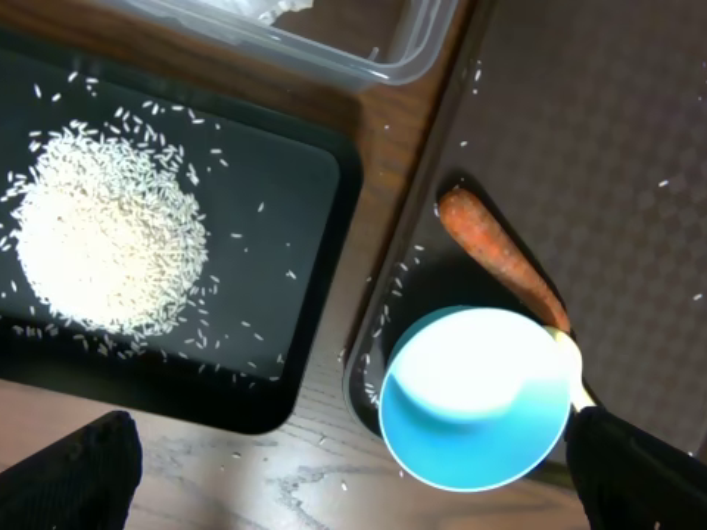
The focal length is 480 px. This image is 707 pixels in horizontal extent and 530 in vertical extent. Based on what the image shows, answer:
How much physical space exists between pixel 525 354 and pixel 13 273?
0.326 meters

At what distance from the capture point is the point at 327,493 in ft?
1.136

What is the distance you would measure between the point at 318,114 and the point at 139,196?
0.397 feet

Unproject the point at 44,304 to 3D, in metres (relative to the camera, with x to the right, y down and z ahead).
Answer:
(-0.195, 0.025, 0.298)

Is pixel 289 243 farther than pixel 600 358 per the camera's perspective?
No

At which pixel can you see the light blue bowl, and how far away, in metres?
(477, 396), 0.333 metres

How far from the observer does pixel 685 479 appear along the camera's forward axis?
64mm

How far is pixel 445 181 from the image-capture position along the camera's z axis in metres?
0.308

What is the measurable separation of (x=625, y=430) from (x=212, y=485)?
1.063 feet

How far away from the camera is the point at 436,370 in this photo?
0.327 metres

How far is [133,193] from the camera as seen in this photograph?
0.290 metres

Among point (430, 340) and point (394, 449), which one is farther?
point (430, 340)

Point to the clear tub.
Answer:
(361, 37)

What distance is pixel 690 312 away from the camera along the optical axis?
342 millimetres

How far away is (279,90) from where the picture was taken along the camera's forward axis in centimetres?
29.0

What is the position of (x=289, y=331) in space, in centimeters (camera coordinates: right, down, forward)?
(-4.2, 4.5, 31.8)

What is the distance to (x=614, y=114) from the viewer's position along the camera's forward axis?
31.1 centimetres
